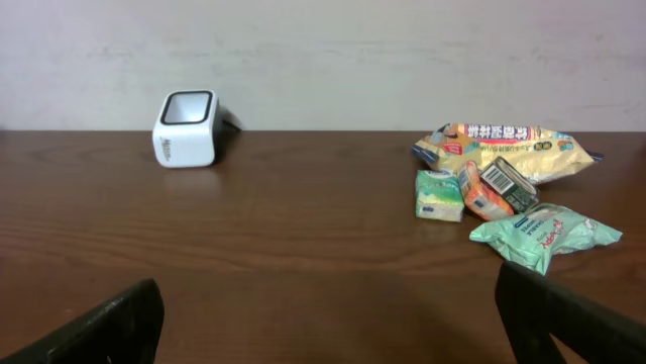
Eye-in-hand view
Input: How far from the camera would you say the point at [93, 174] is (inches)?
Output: 19.6 in
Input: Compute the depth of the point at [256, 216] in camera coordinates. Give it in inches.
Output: 15.8 in
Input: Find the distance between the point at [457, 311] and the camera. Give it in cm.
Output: 28.2 cm
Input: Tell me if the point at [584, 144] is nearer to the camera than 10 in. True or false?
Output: false
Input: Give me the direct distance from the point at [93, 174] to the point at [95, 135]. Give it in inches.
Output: 6.6 in
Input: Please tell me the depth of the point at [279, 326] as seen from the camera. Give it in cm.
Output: 27.4 cm
